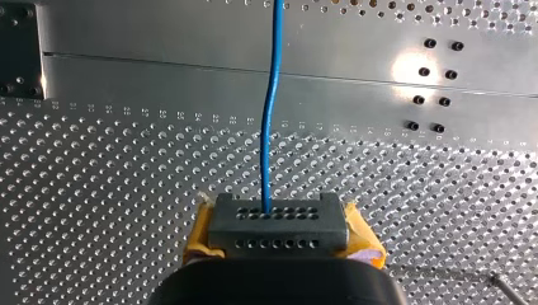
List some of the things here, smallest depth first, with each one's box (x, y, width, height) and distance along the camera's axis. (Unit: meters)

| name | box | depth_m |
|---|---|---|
| black metal plate | [0, 3, 43, 96] | 0.415 |
| black screw | [0, 84, 15, 10] | 0.421 |

